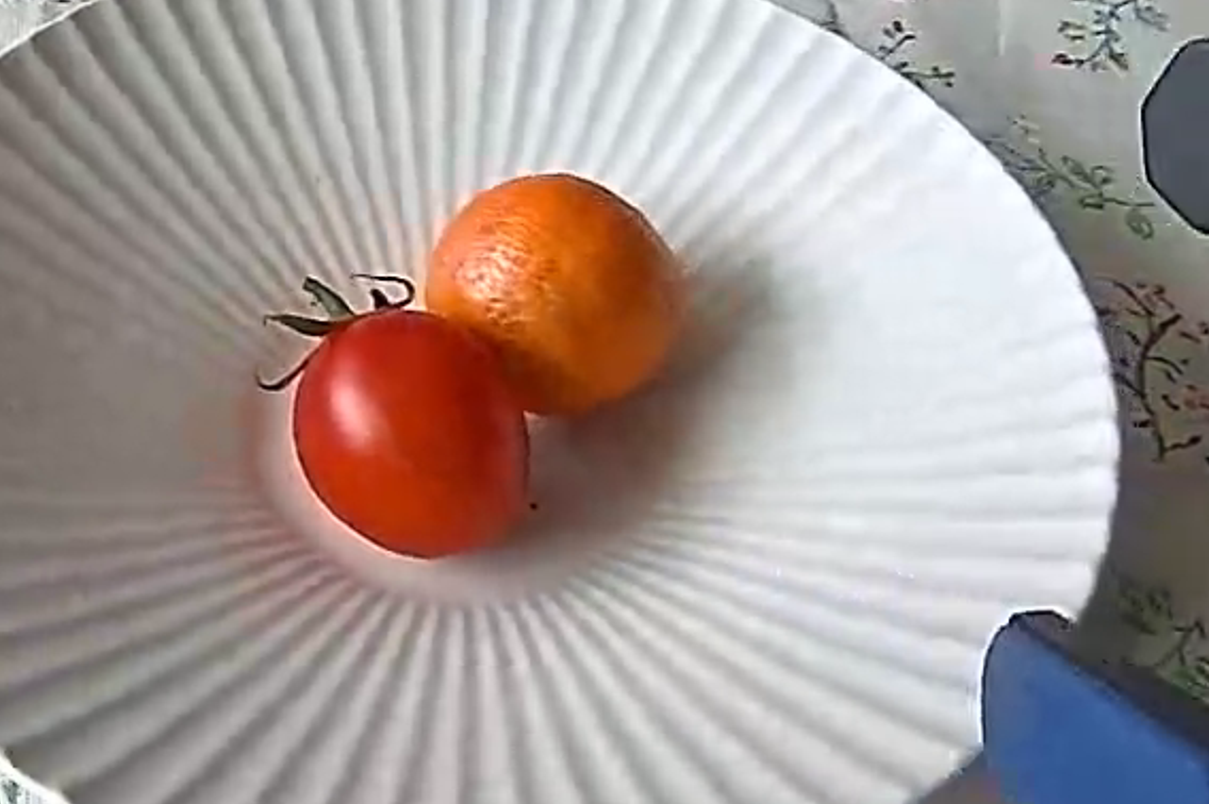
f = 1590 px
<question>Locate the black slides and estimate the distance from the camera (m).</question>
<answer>I can't find the black slides in this picture.</answer>
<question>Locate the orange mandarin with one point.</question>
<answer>(558, 288)</answer>
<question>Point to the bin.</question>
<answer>I can't find the bin in this picture.</answer>
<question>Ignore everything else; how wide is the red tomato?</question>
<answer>Approximately 0.036 m.</answer>
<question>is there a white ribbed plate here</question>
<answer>Yes.</answer>
